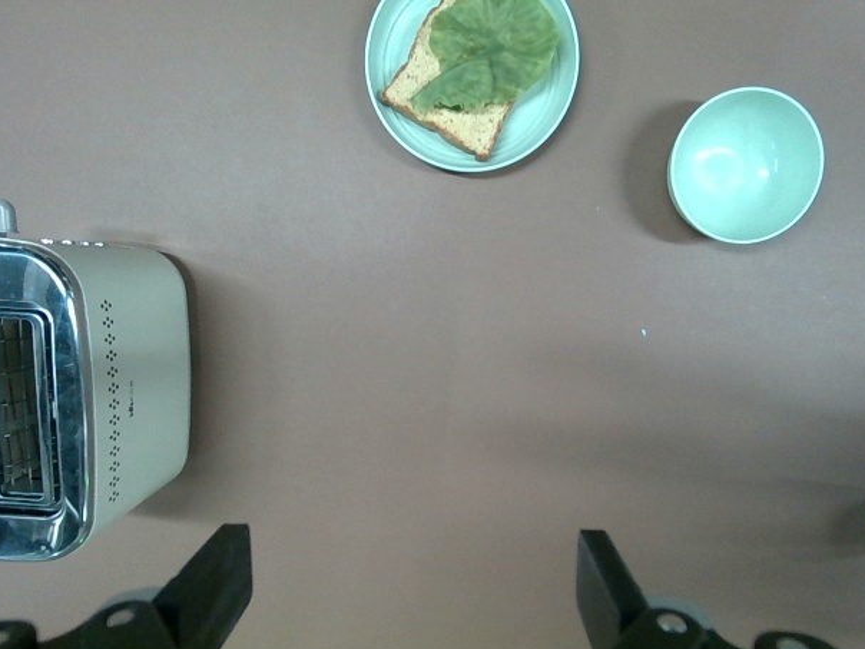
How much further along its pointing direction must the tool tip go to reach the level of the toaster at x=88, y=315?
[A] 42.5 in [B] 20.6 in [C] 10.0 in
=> C
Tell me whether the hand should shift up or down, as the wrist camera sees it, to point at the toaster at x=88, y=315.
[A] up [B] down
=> A
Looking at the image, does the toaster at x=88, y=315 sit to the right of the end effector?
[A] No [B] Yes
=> A
